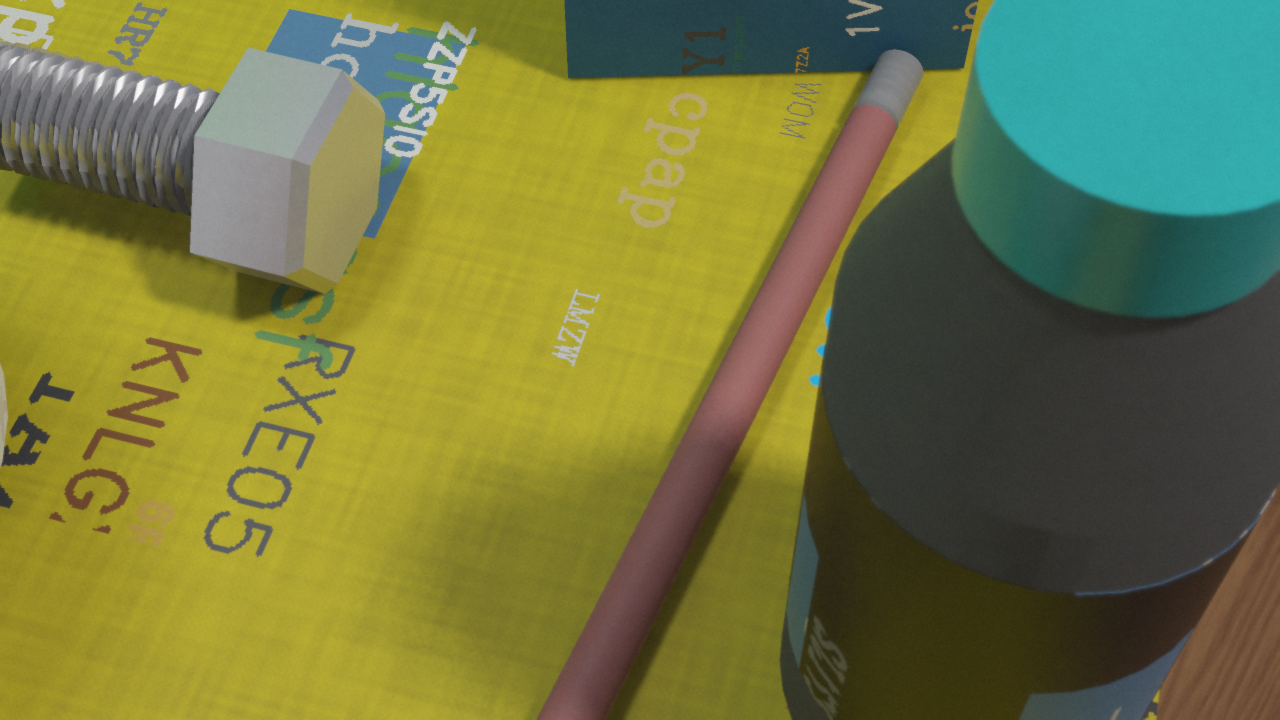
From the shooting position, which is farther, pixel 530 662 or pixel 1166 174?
pixel 530 662

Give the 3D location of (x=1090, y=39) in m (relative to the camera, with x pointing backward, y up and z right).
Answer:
(-0.142, 0.026, 0.037)

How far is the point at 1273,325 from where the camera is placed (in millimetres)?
150

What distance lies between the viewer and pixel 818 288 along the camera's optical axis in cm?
26.3

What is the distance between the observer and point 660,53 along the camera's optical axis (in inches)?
11.36

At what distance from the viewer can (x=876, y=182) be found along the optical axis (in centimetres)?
28.0

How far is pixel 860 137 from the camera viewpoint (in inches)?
10.83

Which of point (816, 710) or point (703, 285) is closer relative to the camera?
point (816, 710)

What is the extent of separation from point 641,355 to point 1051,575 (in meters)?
0.108

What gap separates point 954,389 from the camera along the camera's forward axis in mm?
154

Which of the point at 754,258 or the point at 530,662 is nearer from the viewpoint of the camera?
the point at 530,662

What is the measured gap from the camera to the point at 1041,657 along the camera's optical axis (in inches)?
6.90

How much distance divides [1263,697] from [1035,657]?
792mm

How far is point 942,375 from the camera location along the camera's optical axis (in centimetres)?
15.4

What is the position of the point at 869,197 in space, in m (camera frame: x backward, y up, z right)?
(-0.279, 0.026, 0.037)

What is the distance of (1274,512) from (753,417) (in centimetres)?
79.3

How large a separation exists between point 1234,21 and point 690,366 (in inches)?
5.01

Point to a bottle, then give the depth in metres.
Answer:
[1050,377], 0.148 metres
